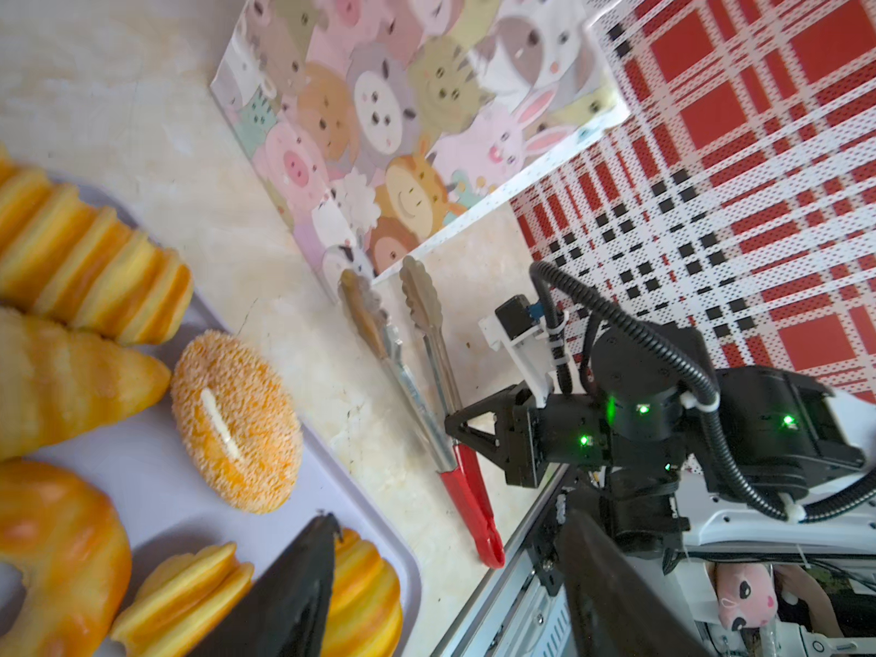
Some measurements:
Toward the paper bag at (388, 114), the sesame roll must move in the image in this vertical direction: up.
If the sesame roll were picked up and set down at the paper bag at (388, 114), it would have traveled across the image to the right.
